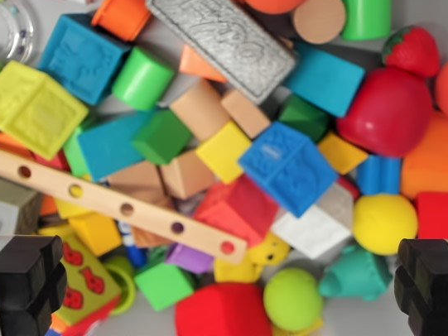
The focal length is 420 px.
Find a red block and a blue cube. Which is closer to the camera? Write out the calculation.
Red block: at (223, 311), depth ≈ 41.0 cm
Blue cube: at (286, 168), depth ≈ 33.8 cm
Compare the depths: 33.8 < 41.0
Closer to the camera: blue cube
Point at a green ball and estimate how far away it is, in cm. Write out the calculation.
Position in the image: (293, 299)
Edges: (263, 301), (323, 301)
Span in pixels = 323 - 263 = 60 px
Physical span ≈ 6.1 cm
Distance = focal length × physical span / span in pixels = 420 × 6.1 / 60 = 42.7 cm
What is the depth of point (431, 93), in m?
0.403
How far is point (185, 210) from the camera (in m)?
0.442
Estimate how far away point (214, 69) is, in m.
0.378
